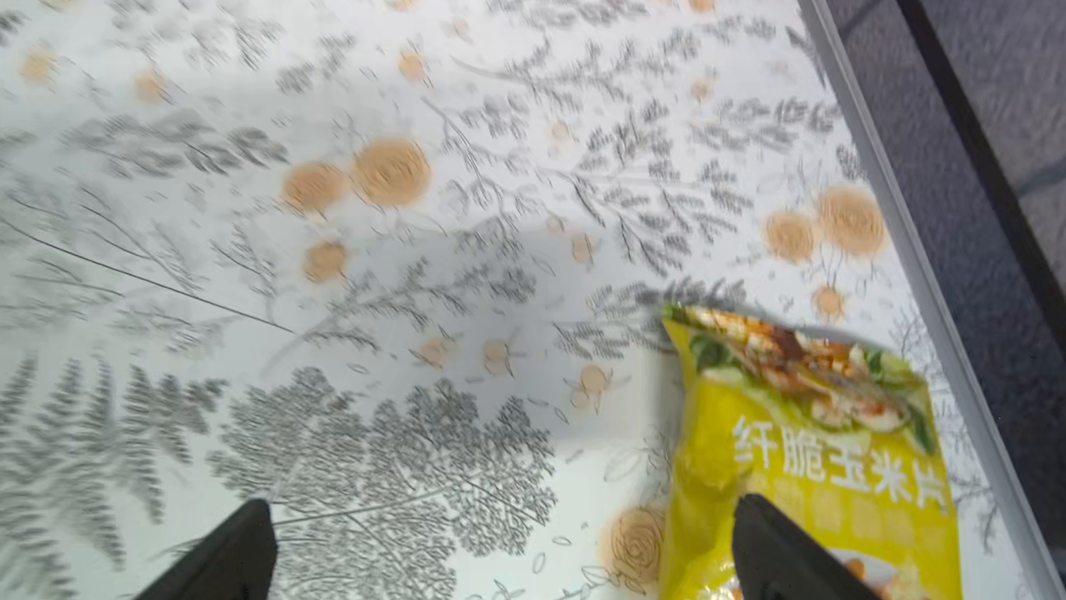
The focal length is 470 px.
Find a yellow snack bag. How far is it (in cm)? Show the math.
Pixel: (809, 426)
Opposite edges: (671, 488), (952, 501)
Span in pixels = √((952 - 671)² + (501 - 488)²) = 281 px
True span ≈ 10.6 cm
Depth = focal length · true span / span in pixels = 470 · 10.6 / 281 = 17.7 cm
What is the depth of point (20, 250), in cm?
21.3
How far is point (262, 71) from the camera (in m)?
0.262
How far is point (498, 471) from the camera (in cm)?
20.2
